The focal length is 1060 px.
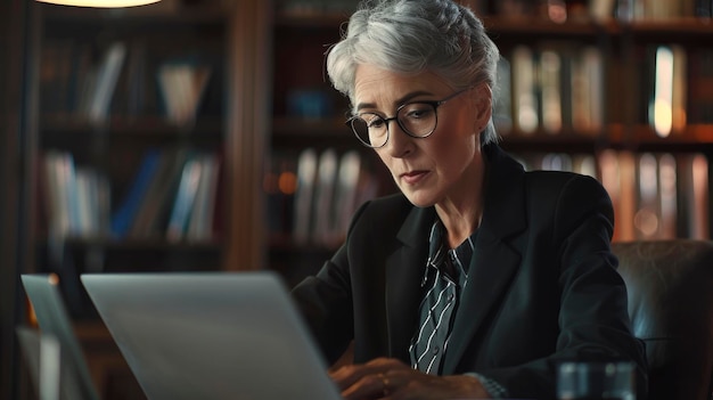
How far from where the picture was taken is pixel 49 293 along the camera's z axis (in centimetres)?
132

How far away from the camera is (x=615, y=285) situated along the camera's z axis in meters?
1.47

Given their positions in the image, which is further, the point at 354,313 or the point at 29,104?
the point at 29,104

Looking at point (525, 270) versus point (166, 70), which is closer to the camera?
point (525, 270)

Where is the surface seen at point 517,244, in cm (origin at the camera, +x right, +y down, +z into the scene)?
(25, 7, 166)

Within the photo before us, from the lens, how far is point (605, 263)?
59.2 inches

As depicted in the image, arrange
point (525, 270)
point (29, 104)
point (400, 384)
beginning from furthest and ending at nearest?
point (29, 104) → point (525, 270) → point (400, 384)

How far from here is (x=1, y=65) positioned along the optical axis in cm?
362

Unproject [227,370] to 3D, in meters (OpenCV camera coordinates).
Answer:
(-0.13, 0.17, 1.05)

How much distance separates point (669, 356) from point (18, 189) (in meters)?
2.65

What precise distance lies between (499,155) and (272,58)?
209cm

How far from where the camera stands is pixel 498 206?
171cm

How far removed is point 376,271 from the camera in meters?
1.84

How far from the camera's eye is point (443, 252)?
1.82 metres

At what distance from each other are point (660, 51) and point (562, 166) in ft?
1.77

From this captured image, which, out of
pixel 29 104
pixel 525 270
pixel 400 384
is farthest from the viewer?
pixel 29 104

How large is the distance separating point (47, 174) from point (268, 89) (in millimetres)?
823

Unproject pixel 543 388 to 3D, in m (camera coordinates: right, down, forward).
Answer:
(0.23, 0.23, 1.30)

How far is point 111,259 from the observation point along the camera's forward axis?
373cm

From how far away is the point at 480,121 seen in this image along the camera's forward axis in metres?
1.81

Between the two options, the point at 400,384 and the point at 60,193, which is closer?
the point at 400,384

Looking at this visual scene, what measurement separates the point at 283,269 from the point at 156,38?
37.0 inches

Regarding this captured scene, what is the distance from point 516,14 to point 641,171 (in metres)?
0.71
